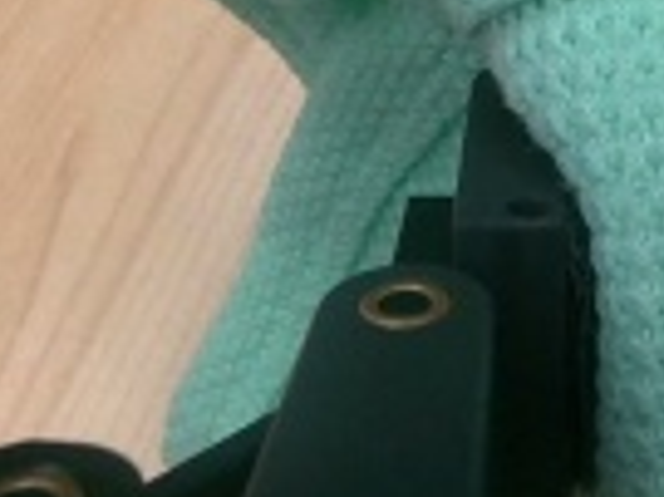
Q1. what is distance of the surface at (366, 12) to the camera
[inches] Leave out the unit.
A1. 4.6

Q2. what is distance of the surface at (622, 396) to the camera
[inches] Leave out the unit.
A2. 3.2

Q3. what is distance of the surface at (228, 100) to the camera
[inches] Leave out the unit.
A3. 8.8

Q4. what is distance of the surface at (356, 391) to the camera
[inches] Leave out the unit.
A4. 2.7

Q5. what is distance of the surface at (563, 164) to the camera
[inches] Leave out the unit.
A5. 3.3

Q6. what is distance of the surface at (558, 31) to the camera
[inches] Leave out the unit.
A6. 3.2

